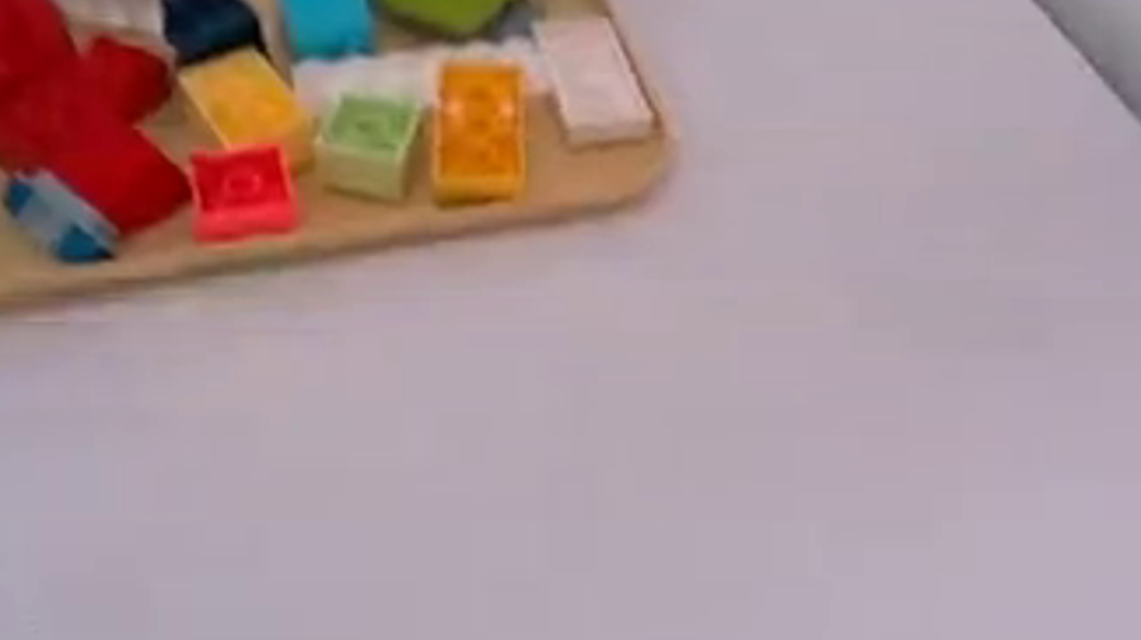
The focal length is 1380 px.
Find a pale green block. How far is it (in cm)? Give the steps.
Location: (369, 148)
Edges: (356, 195), (377, 95)
Span in pixels = sqrt((377 - 356)^2 + (195 - 95)^2) = 102 px
True span: about 3.9 cm
Depth = focal length * true span / span in pixels = 1380 * 3.9 / 102 = 52.8 cm
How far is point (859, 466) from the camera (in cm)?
42.2
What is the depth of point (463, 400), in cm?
43.6
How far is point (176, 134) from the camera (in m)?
0.514
